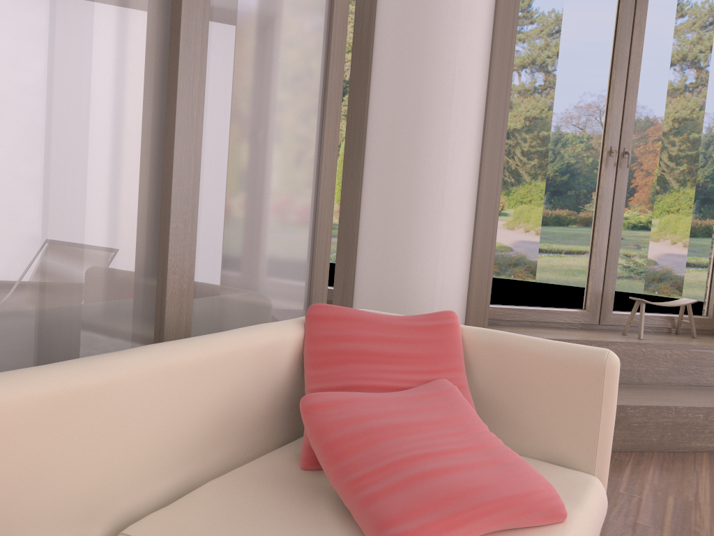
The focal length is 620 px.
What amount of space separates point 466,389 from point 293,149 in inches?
37.5

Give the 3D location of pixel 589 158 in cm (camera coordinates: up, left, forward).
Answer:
(66, -140, 373)

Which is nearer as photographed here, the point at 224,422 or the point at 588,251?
the point at 224,422

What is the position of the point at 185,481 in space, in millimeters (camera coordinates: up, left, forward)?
(-481, 387, 1392)

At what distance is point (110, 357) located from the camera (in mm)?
1219

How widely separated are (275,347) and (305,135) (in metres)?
0.80

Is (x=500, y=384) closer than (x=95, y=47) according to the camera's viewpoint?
No

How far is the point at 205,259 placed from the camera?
1.74 metres

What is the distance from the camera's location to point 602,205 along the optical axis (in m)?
3.76

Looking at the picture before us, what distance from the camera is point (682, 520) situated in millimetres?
2379

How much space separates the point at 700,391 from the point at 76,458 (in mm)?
3384

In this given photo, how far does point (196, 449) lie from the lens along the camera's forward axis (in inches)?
55.6

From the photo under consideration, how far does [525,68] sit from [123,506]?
3.22m

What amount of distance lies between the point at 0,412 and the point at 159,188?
0.77 metres

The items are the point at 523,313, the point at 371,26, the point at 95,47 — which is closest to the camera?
the point at 95,47

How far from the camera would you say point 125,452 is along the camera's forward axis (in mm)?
1231

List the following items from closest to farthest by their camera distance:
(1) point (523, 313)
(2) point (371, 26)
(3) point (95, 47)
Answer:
(3) point (95, 47) → (2) point (371, 26) → (1) point (523, 313)

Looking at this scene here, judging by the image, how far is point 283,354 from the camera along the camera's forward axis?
65.9 inches

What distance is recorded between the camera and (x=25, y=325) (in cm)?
135

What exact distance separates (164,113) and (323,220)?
0.76m

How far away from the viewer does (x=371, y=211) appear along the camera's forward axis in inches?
135

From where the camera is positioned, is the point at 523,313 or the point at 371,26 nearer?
the point at 371,26

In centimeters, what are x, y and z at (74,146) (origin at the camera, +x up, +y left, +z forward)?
(27, 64, 140)
